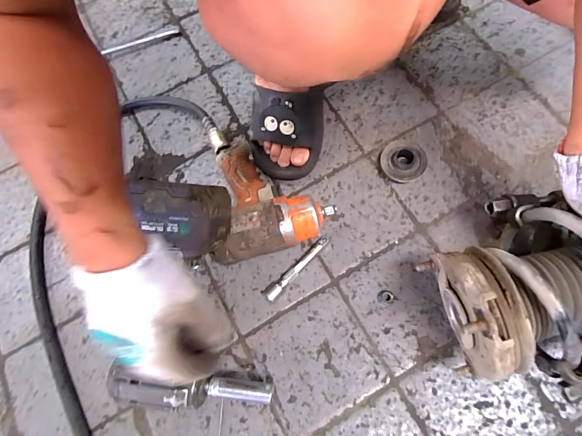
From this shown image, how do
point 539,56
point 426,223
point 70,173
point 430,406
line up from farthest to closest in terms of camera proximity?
point 539,56
point 426,223
point 430,406
point 70,173

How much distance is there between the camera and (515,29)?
2.053 feet

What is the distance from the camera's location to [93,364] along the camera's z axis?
21.61 inches

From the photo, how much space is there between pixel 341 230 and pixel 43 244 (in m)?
0.467

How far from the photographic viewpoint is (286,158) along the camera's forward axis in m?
0.582

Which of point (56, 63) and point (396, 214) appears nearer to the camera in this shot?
point (56, 63)

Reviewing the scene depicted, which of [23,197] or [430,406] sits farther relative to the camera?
[23,197]

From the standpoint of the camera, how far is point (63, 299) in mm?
587

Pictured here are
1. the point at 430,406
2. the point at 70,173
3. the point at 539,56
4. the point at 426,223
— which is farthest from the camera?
the point at 539,56

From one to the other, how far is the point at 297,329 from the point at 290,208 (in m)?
0.171

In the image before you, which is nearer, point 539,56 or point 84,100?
point 84,100

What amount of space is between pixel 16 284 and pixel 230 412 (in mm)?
394

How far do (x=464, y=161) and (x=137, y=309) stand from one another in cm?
50.4

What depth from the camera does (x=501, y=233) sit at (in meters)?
0.454

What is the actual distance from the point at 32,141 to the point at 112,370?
300 millimetres

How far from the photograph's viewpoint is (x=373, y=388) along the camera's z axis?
1.538ft

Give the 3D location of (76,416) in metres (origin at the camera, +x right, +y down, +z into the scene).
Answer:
(-0.285, 0.268, 0.523)

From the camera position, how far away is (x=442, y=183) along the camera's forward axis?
546mm

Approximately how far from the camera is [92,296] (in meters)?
0.322

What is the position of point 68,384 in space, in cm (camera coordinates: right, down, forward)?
(-30.5, 23.2, 54.0)

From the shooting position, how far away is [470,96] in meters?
0.596

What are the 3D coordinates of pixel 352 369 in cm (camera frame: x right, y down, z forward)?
(8.5, 20.5, 48.1)

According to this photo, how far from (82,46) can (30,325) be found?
455mm
